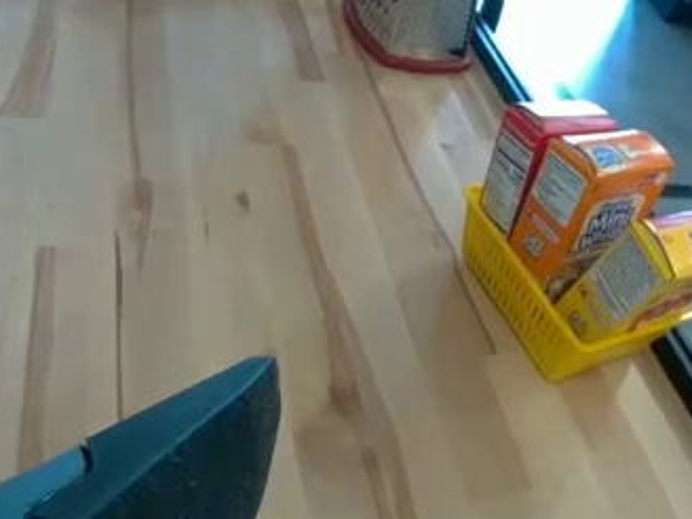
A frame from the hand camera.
distance from camera to point column 629, row 266 (cm): 37.7
camera range to point column 344, row 410 (cm): 40.4
farther of point column 313, row 7 and point column 410, row 279: point column 313, row 7
